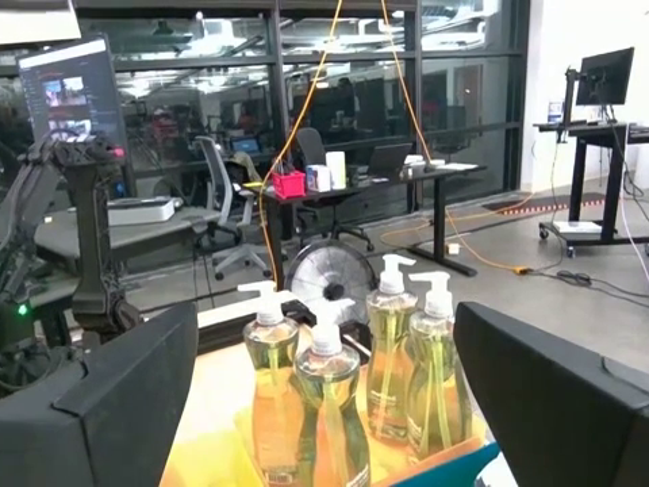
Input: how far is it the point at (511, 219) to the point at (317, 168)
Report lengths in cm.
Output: 298.8 centimetres
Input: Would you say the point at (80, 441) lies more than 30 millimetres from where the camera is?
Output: yes
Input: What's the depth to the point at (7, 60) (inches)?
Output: 123.3 inches
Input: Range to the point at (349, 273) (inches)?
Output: 100.7 inches
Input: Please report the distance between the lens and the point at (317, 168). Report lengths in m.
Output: 2.730 metres
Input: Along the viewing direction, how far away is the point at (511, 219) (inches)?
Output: 192.3 inches
